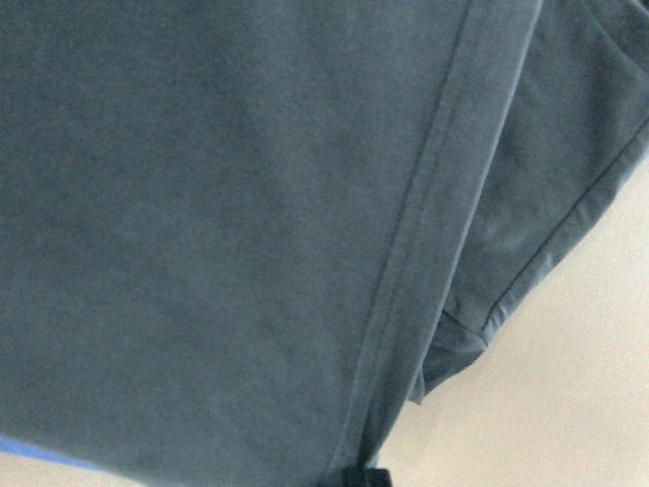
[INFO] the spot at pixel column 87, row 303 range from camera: 14.4 centimetres
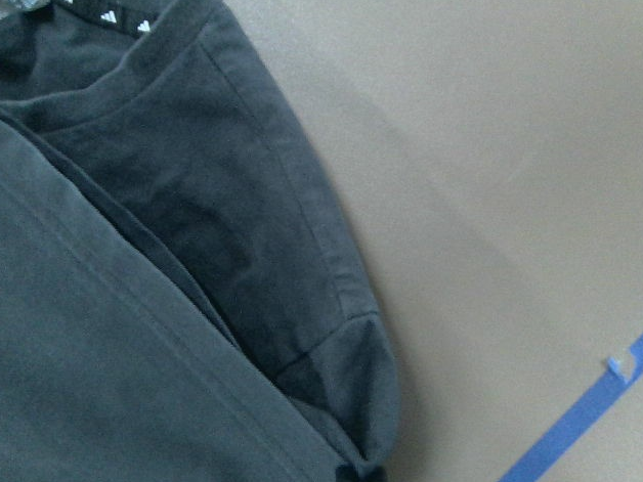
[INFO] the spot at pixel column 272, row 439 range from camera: 16.3 centimetres
